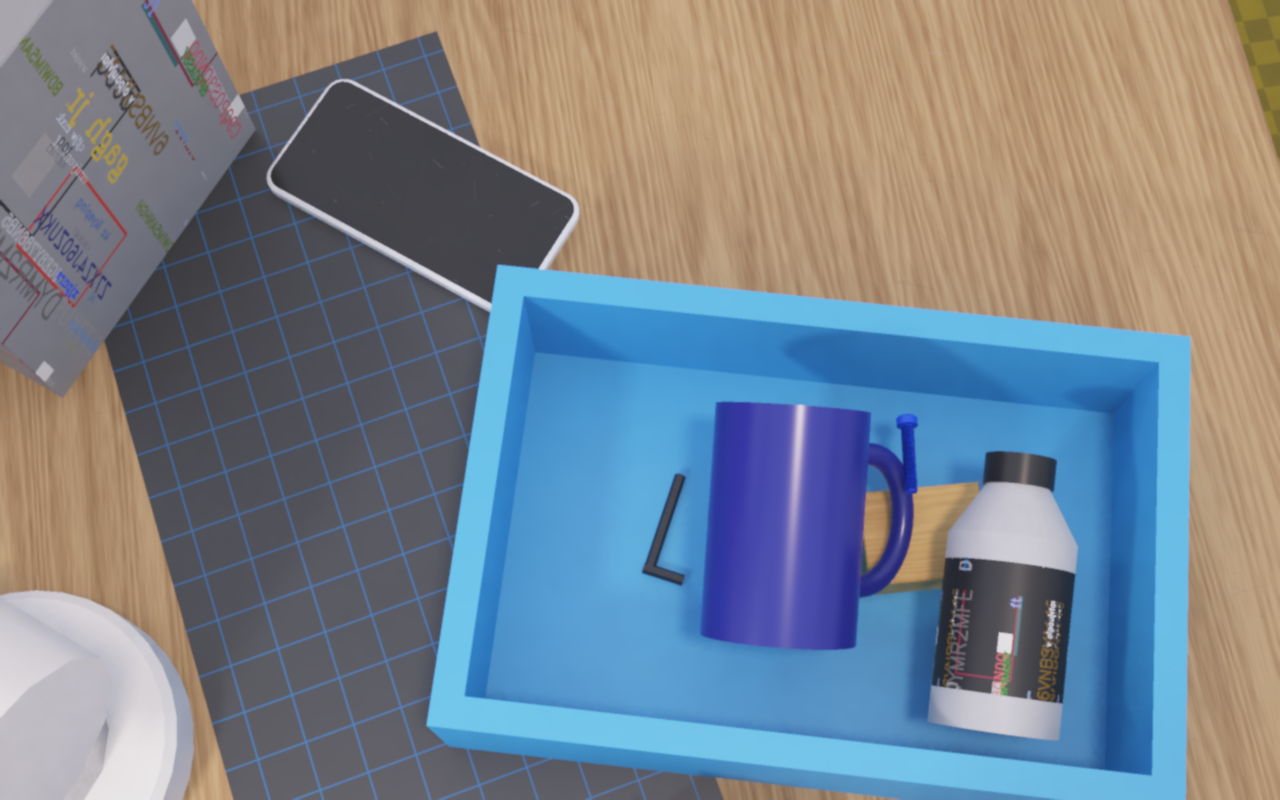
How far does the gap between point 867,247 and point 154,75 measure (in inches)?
13.37

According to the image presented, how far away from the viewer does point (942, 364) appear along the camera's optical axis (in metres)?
0.73

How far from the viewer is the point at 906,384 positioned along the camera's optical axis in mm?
757

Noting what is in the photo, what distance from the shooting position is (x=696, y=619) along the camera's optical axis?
73.4 centimetres

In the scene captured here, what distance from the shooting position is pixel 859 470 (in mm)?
664

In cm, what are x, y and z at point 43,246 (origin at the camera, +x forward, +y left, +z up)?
(69.2, 25.4, 6.5)

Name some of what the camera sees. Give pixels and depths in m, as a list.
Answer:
- phone (419, 192): 0.795 m
- hex key (662, 534): 0.741 m

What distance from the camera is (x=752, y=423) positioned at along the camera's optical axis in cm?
65.6

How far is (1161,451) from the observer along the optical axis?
682 mm

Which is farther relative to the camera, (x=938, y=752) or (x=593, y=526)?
(x=593, y=526)

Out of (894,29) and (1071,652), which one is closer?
(1071,652)

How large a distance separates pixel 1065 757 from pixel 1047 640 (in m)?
0.08

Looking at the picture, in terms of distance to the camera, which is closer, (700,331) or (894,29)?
(700,331)

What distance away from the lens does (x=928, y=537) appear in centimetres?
72.1

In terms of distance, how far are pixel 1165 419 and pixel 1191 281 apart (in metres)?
0.13

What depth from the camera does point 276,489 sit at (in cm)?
75.8

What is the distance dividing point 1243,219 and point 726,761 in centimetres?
38.0

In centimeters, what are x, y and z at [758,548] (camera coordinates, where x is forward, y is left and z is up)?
(65.1, -4.7, -5.9)
